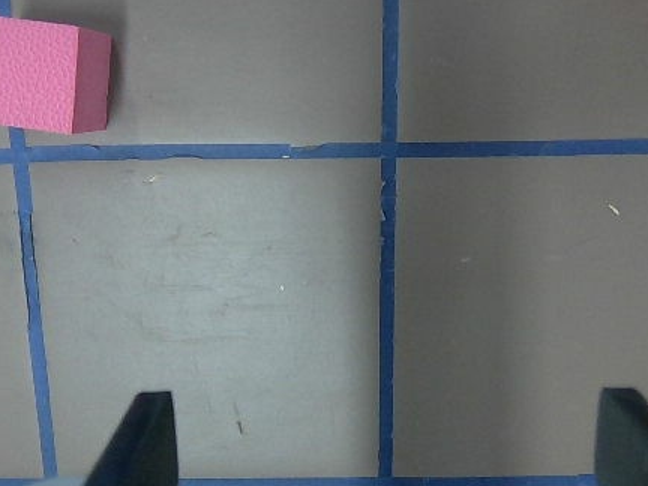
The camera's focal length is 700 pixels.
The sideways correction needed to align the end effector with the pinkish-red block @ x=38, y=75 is 0.180 m to the left.
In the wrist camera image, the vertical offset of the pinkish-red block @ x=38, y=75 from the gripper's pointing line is 0.075 m up.
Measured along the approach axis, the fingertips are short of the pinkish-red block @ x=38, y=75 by 0.242 m.
